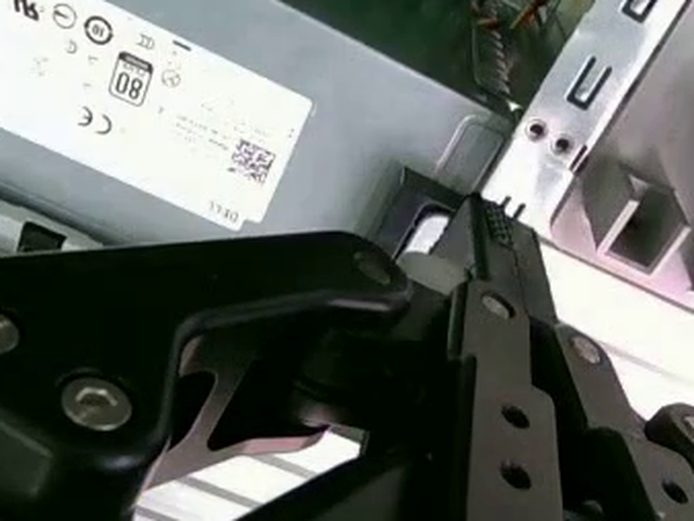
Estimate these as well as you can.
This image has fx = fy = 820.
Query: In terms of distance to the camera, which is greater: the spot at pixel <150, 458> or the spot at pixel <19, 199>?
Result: spot at pixel <19, 199>
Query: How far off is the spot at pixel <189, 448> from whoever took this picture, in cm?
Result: 9.7
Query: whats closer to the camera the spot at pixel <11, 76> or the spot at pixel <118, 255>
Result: spot at pixel <118, 255>
